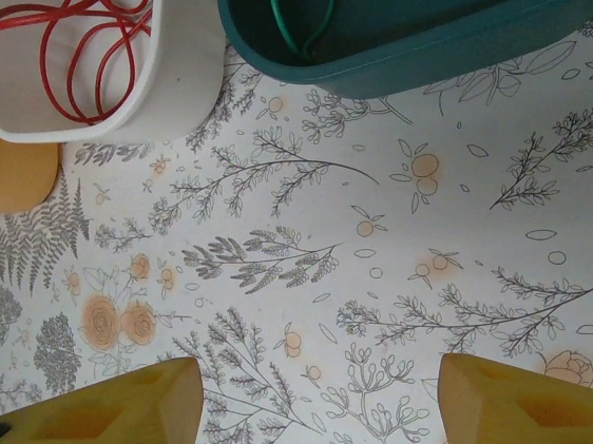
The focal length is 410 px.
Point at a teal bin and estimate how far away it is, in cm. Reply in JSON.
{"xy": [425, 35], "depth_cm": 13.2}
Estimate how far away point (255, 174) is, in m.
0.241
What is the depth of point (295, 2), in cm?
21.9
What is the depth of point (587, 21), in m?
0.165
